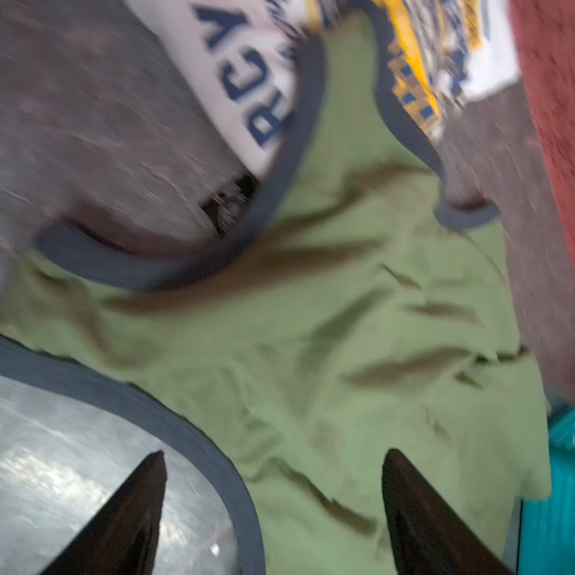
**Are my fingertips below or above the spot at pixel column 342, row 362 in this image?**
Below.

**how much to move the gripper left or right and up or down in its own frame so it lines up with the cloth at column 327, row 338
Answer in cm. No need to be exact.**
4 cm to the right, 6 cm down.

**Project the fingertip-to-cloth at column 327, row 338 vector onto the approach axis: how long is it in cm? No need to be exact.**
15 cm.

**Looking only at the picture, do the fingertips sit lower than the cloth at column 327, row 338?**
Yes.

